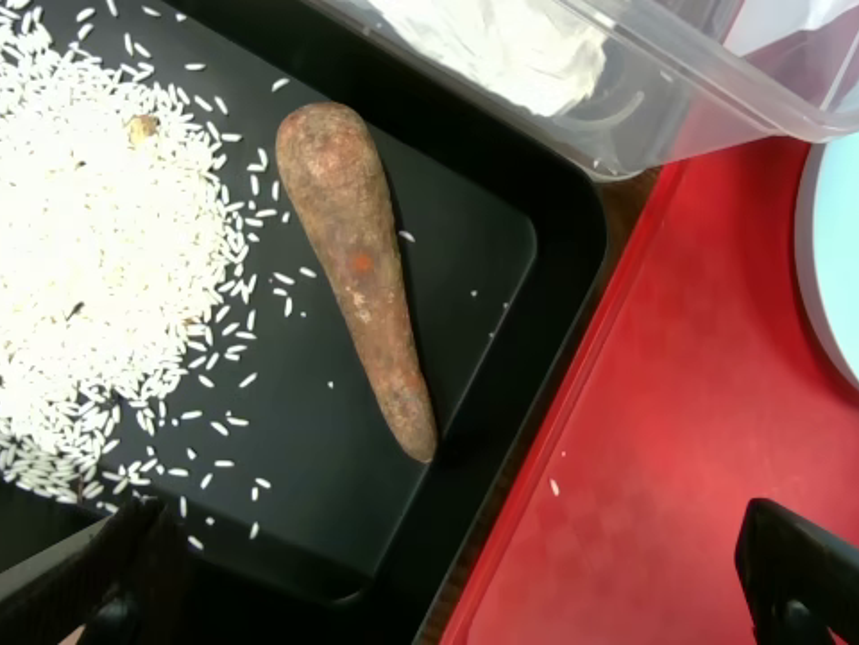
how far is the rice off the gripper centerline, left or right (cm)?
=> 13.8 centimeters to the left.
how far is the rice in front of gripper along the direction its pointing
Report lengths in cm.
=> 10.6 centimeters.
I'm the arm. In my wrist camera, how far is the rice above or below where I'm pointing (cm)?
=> 1.1 centimeters up.
